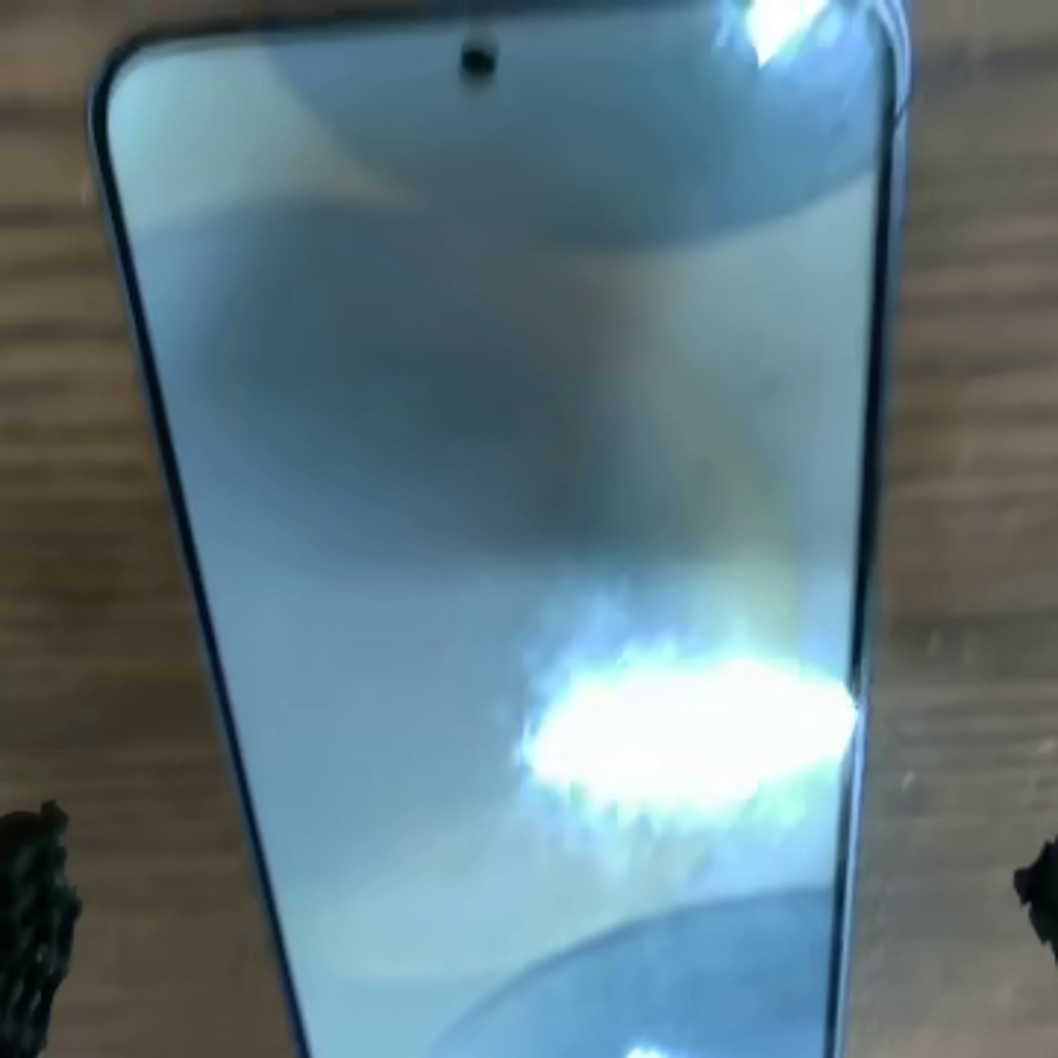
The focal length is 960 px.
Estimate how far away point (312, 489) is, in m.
0.106
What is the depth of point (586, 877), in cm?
12.4
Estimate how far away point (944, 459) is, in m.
0.106
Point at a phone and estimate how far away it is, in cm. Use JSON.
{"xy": [506, 230], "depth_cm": 9.4}
